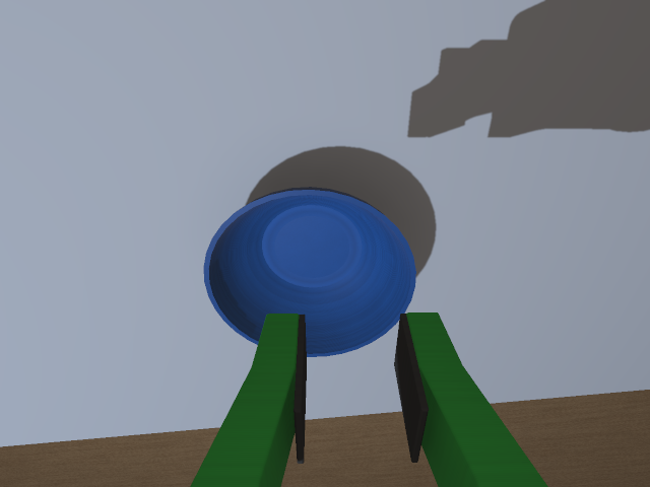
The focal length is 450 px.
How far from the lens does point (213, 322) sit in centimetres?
32.9

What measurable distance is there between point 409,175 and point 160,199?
0.151 m

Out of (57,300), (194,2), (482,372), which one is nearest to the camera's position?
(194,2)

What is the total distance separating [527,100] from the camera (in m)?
0.238

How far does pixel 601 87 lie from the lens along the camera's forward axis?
234 millimetres

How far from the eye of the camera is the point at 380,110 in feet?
0.792

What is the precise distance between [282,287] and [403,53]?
0.532 ft

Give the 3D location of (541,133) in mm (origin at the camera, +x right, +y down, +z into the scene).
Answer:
(121, -61, 248)

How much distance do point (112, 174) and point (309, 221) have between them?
0.120 meters

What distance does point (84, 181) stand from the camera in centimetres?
26.6

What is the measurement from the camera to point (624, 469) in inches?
80.69

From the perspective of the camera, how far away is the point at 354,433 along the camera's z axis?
191.4 centimetres

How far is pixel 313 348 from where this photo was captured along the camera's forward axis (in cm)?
29.1

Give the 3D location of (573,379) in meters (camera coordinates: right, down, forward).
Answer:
(0.202, 0.111, 0.362)

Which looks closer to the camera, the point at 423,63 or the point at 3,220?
the point at 423,63

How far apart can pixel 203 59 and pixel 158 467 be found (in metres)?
2.277

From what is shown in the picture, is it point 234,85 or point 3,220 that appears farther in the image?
point 3,220
